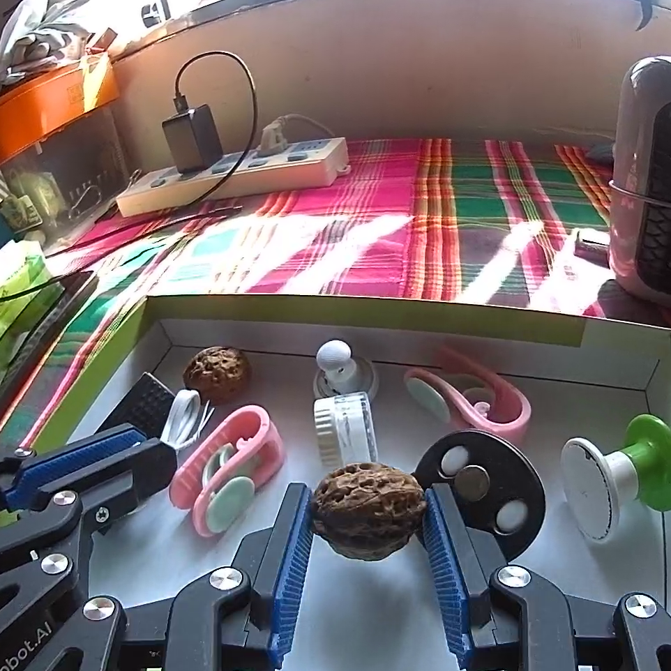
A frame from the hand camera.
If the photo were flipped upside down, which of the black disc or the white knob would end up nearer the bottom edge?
the white knob

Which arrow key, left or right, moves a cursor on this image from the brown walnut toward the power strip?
left

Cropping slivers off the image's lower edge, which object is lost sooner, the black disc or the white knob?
the black disc

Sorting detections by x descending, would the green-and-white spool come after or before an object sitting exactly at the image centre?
before

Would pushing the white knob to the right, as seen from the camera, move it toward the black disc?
yes

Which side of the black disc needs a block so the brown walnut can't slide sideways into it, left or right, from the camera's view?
left

